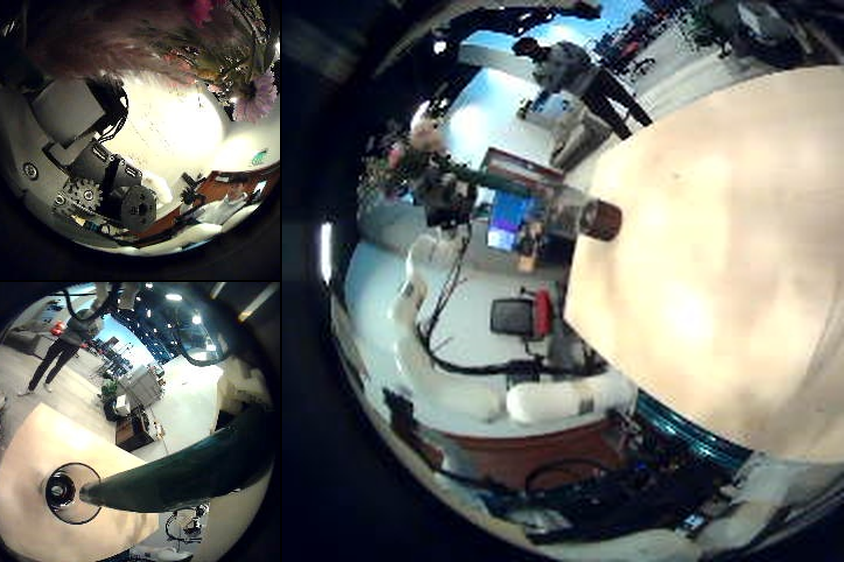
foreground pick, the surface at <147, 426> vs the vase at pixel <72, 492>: The vase at pixel <72, 492>.
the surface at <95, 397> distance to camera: 2.0 m.
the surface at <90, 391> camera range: 2.0 m.
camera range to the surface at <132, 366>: 4.1 m.
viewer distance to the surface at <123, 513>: 0.3 m.
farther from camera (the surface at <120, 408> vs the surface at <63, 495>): The surface at <120, 408>.
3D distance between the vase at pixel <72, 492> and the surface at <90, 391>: 2.3 m.
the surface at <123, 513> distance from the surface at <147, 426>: 1.5 m.
